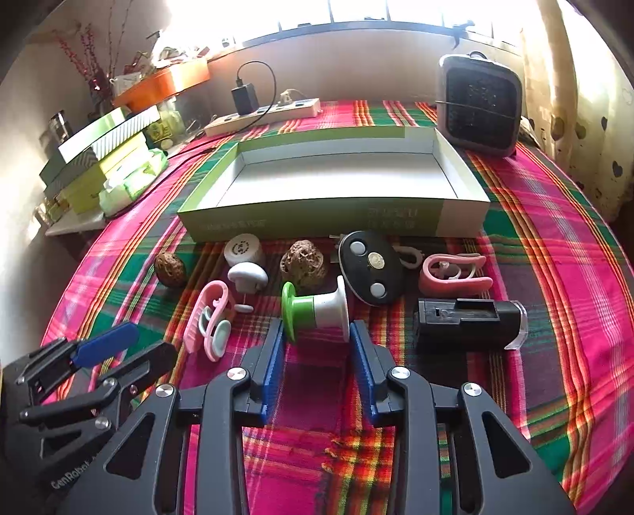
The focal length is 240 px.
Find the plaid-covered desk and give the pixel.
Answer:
(554, 253)

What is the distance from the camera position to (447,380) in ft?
0.337

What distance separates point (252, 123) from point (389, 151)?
309 millimetres

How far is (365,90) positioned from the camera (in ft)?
1.626

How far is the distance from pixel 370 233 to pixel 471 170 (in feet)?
0.614

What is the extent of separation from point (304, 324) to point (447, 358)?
79 millimetres

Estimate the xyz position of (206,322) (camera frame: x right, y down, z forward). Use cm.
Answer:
(-6.8, 3.5, 14.0)

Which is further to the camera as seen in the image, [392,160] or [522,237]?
[392,160]

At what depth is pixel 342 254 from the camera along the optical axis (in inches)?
5.32

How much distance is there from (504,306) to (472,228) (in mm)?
72

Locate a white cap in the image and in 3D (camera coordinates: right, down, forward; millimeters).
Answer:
(242,249), at (-49, -11, 161)

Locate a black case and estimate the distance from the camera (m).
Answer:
[467,323], 0.099 m

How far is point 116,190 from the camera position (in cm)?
27.9

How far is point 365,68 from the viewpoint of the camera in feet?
1.476

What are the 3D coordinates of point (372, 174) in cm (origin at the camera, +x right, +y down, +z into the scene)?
(5.7, -9.1, 22.7)

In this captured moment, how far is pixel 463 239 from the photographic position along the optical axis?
6.27 inches

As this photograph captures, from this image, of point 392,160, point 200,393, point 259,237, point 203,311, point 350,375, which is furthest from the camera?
point 392,160

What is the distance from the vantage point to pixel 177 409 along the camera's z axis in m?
0.060

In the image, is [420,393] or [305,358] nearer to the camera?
[420,393]

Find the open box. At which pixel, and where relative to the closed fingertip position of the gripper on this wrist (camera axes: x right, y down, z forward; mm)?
[337, 178], offset (20, -123, 102)

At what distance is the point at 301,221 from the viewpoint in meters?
0.168

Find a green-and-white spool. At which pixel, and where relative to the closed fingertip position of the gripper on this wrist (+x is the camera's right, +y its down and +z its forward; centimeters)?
(315, 307), offset (-0.1, -1.7, -1.5)
